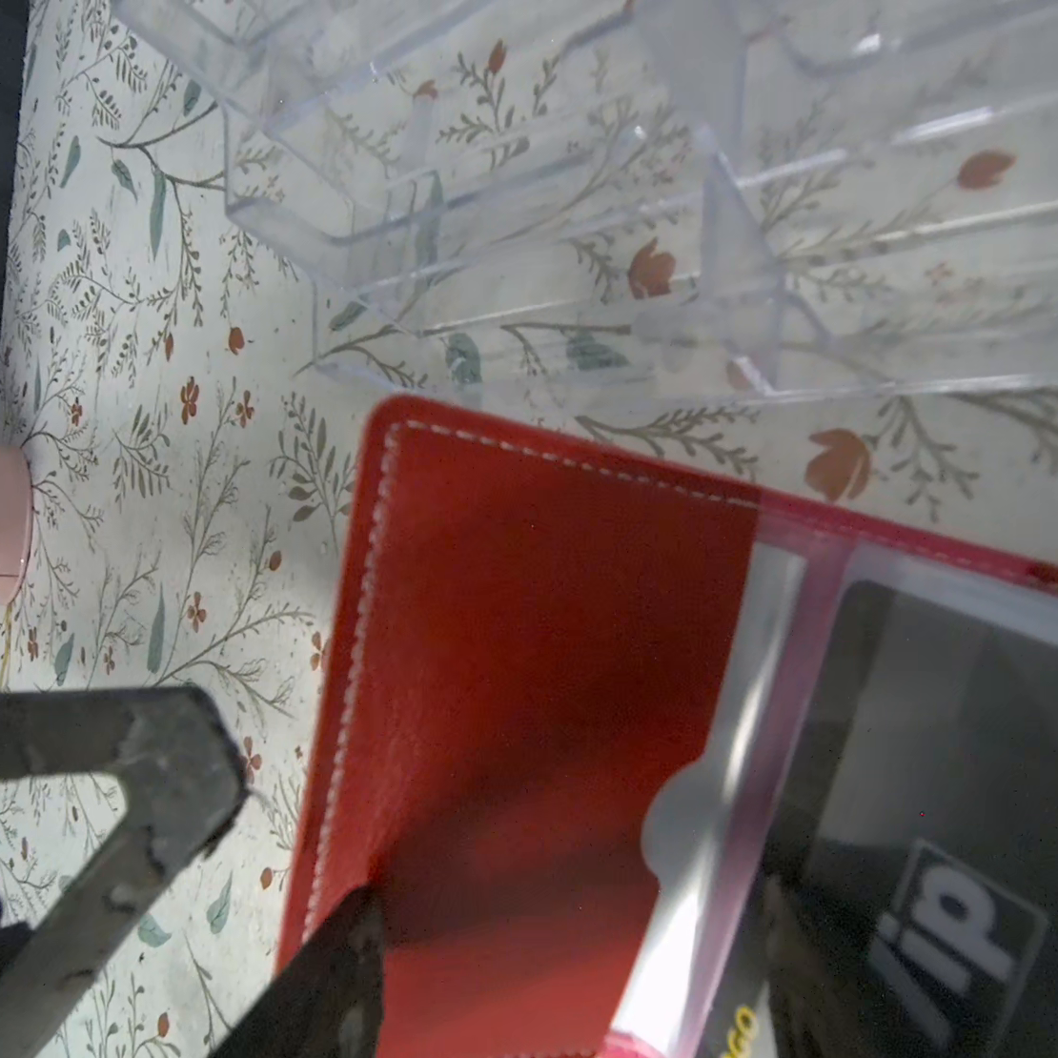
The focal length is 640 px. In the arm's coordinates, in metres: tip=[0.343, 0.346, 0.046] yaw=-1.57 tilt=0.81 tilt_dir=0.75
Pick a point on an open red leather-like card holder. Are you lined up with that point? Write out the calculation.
Open red leather-like card holder: pixel (519, 643)
Going straight down, the gripper lands at: (628, 904)
Gap right in the image ≈ -0.004 m
Gap up in the image ≈ 0.039 m
Image right, in the arm's axes = (cos(yaw), sin(yaw)) = (cos(-1.57), sin(-1.57)) = (0.001, -1.000)
Image up, in the arm's axes = (-sin(yaw), cos(yaw)) = (1.000, 0.001)
Move = gap right × image right + gap up × image up = -0.004 × (0.001, -1.000) + 0.039 × (1.000, 0.001) = (0.039, 0.004) m
Target = tip + move = (0.343, 0.346) + (0.039, 0.004) = (0.382, 0.350) m
Length of the move = √(0.039² + 0.004²) = 0.039 m
Lined up (within 0.02 m)? 0.039 ≥ 0.02, so no
